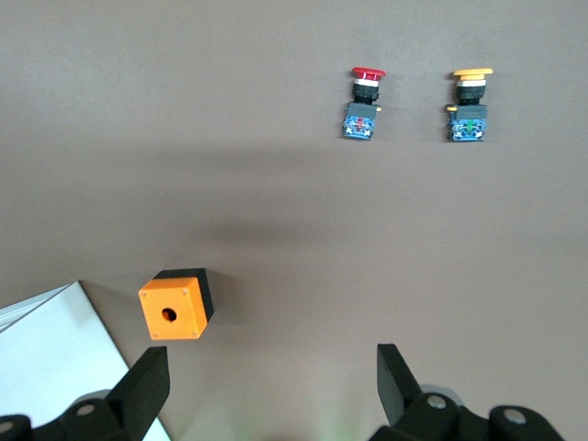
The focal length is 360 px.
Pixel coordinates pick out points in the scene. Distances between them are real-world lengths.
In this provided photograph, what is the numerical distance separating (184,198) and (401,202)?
0.291m

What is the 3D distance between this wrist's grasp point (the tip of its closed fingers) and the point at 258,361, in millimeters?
429

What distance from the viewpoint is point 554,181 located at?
424mm

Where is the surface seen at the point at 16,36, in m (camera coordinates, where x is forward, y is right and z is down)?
(0.451, -0.356, -0.237)

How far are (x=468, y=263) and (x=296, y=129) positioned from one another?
11.24 inches

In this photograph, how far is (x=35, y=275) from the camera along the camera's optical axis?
0.561m

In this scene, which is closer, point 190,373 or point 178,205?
point 178,205

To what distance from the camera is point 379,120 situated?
1.408 ft

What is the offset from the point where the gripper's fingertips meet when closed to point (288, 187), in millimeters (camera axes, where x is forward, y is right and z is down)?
(304, 1, -105)

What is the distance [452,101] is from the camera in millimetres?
413

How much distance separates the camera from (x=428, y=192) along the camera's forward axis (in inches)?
17.62

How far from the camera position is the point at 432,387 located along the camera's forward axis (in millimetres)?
534

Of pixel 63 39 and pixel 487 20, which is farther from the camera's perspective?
pixel 63 39

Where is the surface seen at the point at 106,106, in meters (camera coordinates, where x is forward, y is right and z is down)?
(0.465, -0.250, -0.153)

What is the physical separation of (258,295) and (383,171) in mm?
250

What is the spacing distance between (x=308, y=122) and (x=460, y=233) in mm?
242

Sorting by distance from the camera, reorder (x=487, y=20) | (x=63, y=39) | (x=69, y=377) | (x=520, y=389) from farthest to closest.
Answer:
(x=520, y=389) → (x=69, y=377) → (x=63, y=39) → (x=487, y=20)

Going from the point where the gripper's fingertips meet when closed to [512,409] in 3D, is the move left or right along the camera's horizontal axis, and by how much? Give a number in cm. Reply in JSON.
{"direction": "right", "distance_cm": 7.0}

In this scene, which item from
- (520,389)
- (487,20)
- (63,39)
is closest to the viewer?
(487,20)

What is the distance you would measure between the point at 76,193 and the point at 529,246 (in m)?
0.623

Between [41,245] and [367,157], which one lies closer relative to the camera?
[367,157]

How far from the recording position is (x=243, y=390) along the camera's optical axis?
1.903ft

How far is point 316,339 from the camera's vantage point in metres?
0.534

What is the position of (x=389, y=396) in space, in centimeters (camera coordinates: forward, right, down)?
(13.1, 3.5, 6.5)

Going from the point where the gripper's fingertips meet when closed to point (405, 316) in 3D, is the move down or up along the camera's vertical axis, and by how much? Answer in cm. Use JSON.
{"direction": "down", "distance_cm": 7.5}

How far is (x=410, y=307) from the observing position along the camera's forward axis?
499 millimetres

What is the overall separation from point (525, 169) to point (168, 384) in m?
0.450
